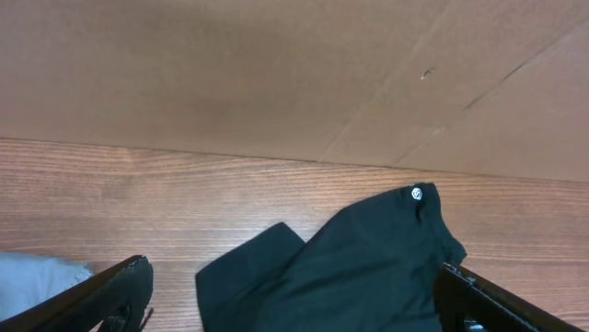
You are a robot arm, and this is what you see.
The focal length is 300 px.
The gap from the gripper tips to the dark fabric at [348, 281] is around 38 centimetres.
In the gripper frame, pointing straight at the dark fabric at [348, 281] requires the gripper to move down.
